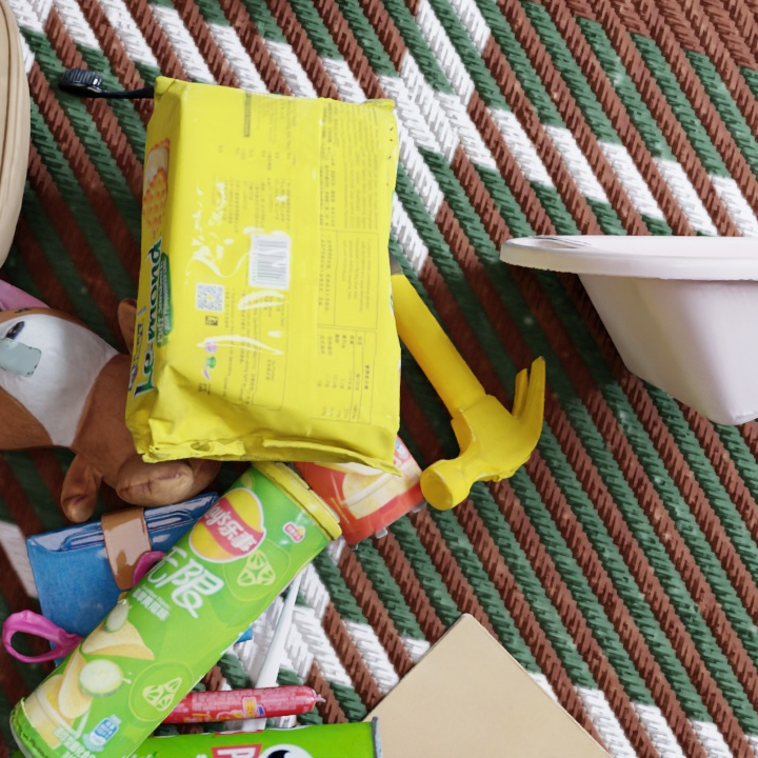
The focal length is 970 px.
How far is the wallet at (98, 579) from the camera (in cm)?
63.8
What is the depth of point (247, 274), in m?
0.53
